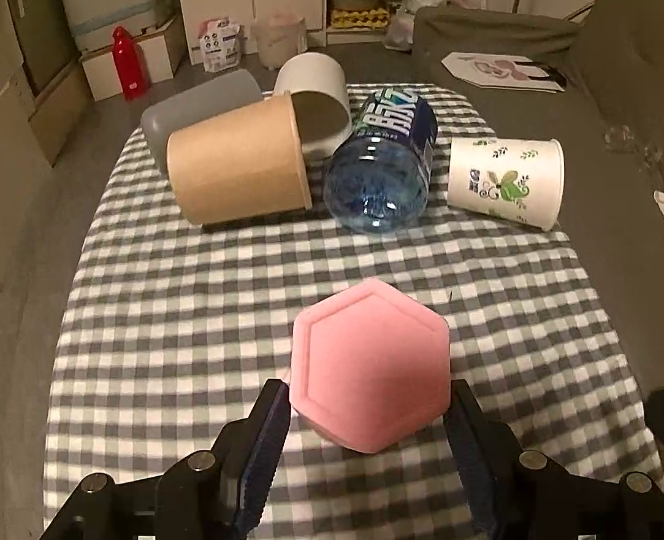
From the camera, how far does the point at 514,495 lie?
60 millimetres

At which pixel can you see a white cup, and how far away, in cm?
(318, 107), 28.9 cm

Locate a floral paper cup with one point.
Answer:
(508,180)

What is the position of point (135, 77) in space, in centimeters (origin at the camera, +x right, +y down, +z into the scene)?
(-95.5, -92.3, 145.9)

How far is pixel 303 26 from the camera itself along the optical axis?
1.435 meters

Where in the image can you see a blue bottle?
(385, 162)

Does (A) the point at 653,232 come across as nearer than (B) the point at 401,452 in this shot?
No

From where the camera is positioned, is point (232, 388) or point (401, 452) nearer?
point (401, 452)

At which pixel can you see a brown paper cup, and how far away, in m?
(238, 168), 0.225 m

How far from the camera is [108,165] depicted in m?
1.187

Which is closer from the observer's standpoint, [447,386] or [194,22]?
[447,386]

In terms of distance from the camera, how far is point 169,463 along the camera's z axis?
6.81 inches

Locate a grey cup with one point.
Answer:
(195, 113)

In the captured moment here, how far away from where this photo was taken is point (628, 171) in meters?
0.649

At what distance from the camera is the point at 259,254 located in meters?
0.258

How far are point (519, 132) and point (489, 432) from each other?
806mm

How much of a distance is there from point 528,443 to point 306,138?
0.964 feet

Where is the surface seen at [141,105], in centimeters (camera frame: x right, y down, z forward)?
(-88.4, -76.1, 146.3)

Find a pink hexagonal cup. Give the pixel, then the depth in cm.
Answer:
(370, 370), 10.4 cm

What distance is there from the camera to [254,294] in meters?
0.238

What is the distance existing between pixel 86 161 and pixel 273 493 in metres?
1.530

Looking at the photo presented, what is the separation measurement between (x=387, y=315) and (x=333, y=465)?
10.8 centimetres

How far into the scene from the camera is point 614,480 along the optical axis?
148 millimetres
